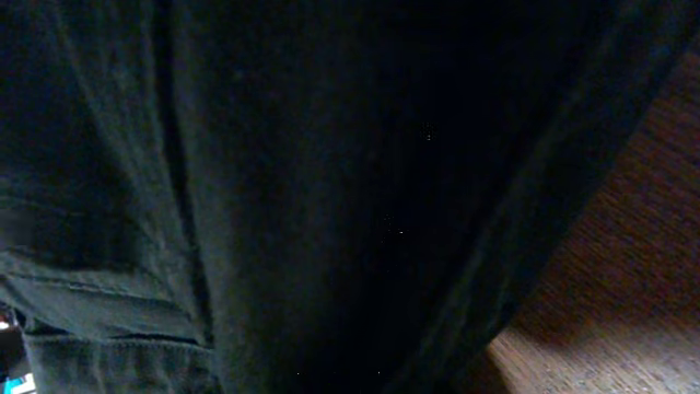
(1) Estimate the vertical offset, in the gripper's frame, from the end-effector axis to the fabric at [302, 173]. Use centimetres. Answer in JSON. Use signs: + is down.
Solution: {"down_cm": -3.6}
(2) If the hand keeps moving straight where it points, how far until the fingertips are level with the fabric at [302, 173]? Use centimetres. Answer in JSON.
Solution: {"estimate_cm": 1.9}
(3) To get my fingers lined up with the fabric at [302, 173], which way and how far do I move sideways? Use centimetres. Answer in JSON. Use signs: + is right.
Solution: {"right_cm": -1.2}
